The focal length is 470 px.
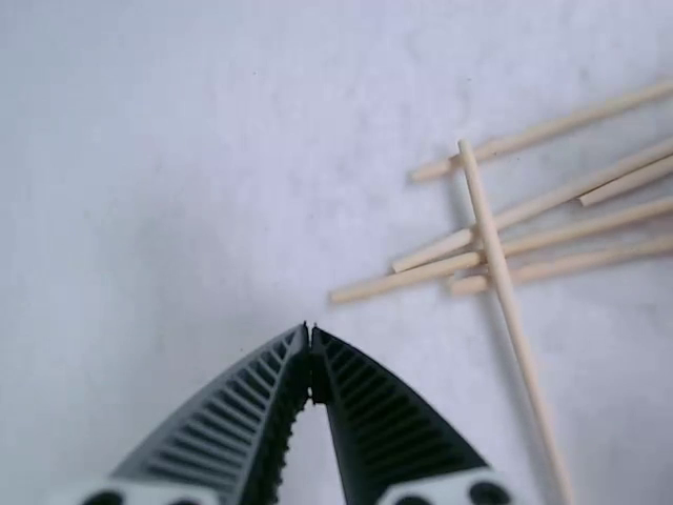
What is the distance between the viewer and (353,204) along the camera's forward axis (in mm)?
184

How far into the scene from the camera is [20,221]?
23.2 centimetres

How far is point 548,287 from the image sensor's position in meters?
0.155

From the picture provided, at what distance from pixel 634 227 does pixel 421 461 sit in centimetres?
11.3

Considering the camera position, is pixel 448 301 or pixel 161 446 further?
pixel 448 301

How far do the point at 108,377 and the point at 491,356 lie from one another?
15.1 cm

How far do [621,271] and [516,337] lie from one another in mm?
38

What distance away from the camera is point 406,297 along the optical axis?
0.170m

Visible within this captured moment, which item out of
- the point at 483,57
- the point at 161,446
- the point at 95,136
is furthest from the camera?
the point at 95,136

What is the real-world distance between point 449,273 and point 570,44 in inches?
3.73

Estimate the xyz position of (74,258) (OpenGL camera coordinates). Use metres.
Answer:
(-0.119, -0.002, -0.217)

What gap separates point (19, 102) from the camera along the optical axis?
9.91 inches

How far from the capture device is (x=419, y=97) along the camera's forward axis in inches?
7.33

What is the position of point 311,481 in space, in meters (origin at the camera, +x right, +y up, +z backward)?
(-0.009, -0.079, -0.165)

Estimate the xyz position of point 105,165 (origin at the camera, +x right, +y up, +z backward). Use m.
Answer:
(-0.109, 0.041, -0.224)

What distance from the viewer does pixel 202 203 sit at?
0.204 meters

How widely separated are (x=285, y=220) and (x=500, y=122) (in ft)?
0.292

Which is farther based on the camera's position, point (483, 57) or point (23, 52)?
point (23, 52)

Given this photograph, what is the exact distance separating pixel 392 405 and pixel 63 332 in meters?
0.171

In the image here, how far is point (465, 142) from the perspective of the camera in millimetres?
172

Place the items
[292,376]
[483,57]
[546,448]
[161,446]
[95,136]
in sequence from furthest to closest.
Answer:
[95,136] → [483,57] → [546,448] → [292,376] → [161,446]

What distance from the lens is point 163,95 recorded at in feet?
0.735

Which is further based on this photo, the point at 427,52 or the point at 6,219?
the point at 6,219
